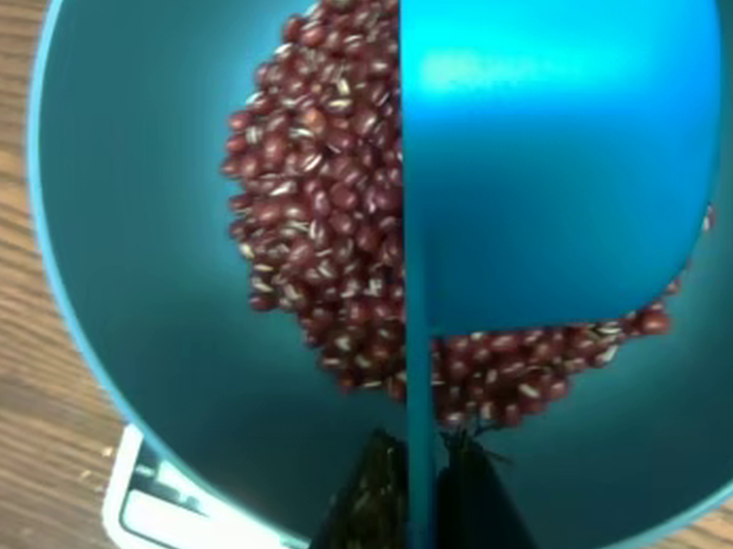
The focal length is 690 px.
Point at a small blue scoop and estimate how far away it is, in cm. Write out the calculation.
Pixel: (560, 9)
Edge pixels: (403, 93), (719, 93)
Size in pixels = 719 - 403 = 316 px
Real size ≈ 4.5 cm
Depth = focal length · real size / size in pixels = 690 · 4.5 / 316 = 9.8 cm
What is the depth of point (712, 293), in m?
0.170
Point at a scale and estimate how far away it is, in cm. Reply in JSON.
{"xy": [168, 522], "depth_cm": 21.3}
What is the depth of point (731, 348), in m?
0.153
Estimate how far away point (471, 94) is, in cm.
9.0
